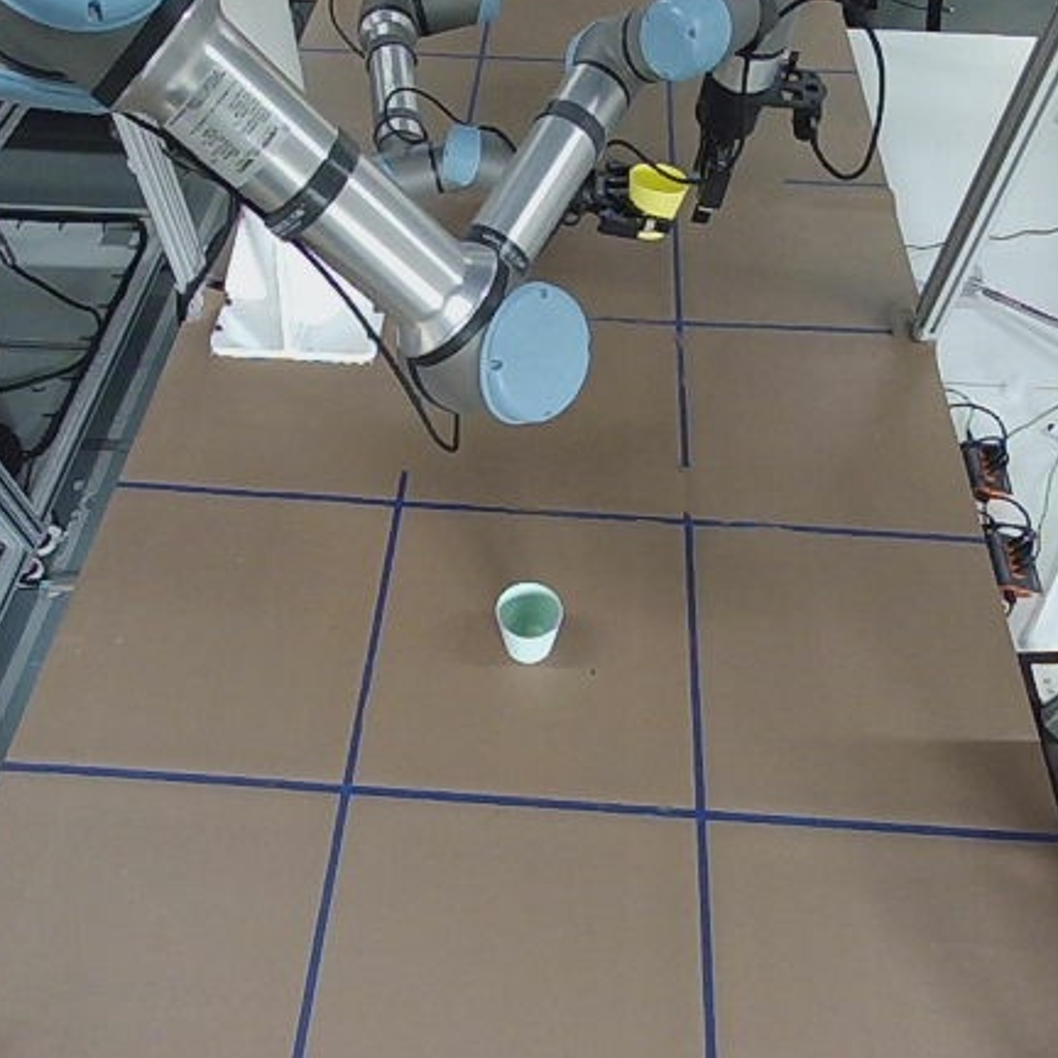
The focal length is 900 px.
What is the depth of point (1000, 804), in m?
1.011
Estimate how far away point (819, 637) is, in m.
1.134
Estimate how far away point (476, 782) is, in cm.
102.6
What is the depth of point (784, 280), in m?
1.522
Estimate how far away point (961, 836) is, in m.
0.991
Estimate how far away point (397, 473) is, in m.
1.284
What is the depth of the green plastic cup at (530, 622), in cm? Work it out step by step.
Real size ≈ 10.2 cm
Opposite edges: (530, 581), (530, 664)
Size in pixels = 664 - 581 = 83 px
Depth = focal length · real size / size in pixels = 900 · 10.2 / 83 = 110.6 cm
